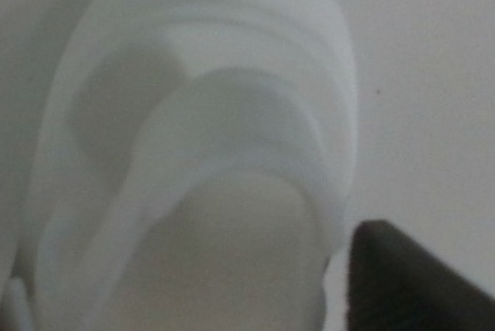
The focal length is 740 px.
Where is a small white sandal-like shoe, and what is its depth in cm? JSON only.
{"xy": [183, 237], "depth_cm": 12.3}
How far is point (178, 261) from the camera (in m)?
0.12
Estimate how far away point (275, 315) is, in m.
0.13
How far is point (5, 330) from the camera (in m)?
0.13
